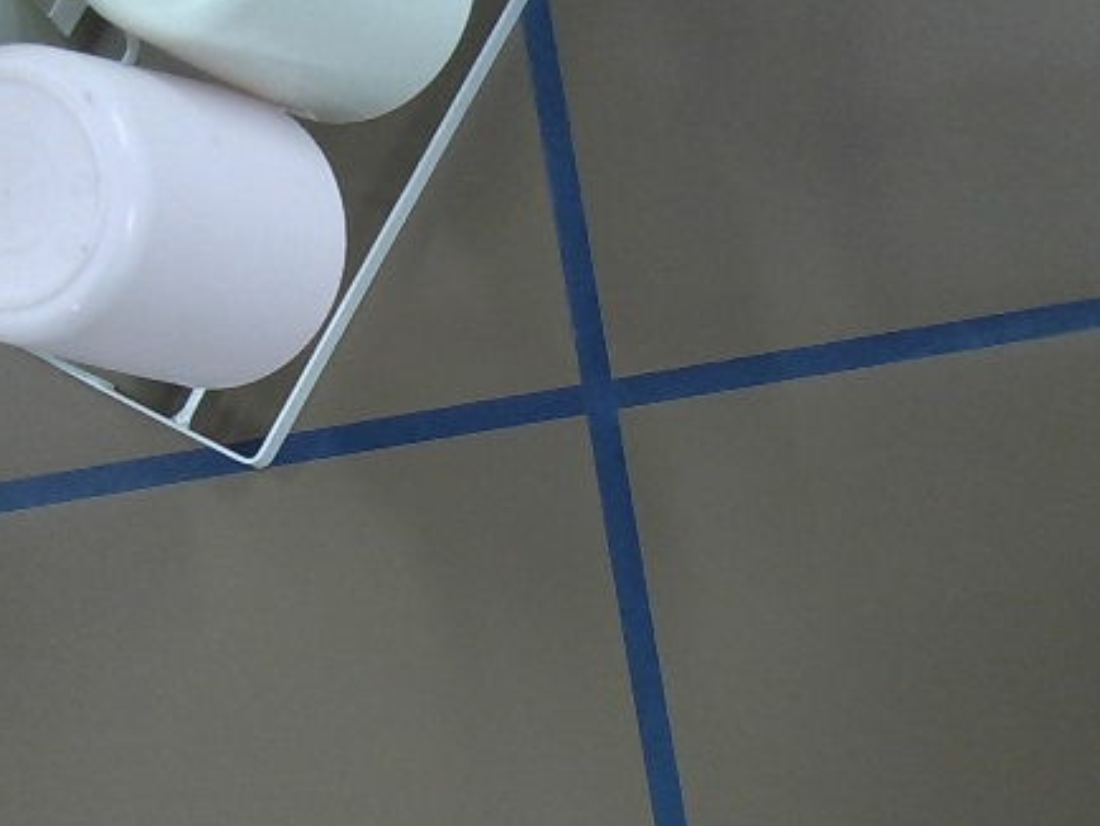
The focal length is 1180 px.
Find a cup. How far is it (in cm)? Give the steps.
Pixel: (115, 216)
Opposite edges: (85, 361), (151, 72)
Size in pixels = √((151 − 85)² + (361 − 72)²) = 296 px
Real size ≈ 6.2 cm
Distance = focal length × real size / size in pixels = 1180 × 6.2 / 296 = 24.7 cm
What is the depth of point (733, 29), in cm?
40.1
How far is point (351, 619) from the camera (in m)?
0.387
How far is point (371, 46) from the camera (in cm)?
28.3
